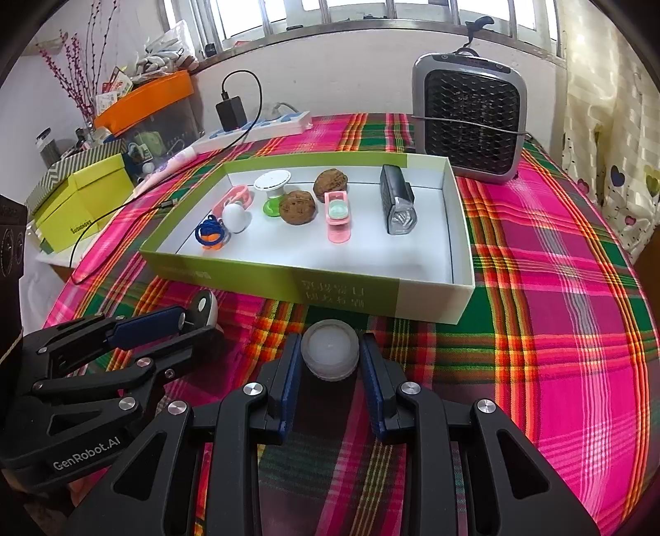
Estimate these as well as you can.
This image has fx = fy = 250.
**Which is at a greater distance from the camera, the small white round container located at 330,355 or the spot at pixel 239,132?**
spot at pixel 239,132

**In this picture, how far from the camera is the grey fan heater located at 470,116 in millimetres? Roughly is fine. Number only.**
171

**What depth does the camera see the power strip located at 260,128 at in millimetres? Roughly is fine. Number only.**
385

**How far back is the spot at pixel 488,284 relative to the spot at pixel 132,366, as seen by the camera in millimetres? Roughly is fine. Number only.**
65

**How much farther away does the spot at pixel 406,307 sit than the spot at pixel 145,400 in millimetres? Roughly is fine. Number only.**
61

**Check if the spot at pixel 213,338 is closer to camera than the spot at pixel 239,255. Write 1 for yes and 0 for no.**
1

**Kindly provide the distance between the grey fan heater located at 470,116 and the power strip located at 260,128. (in millimetres) Roughly is fine. Number only.**
350

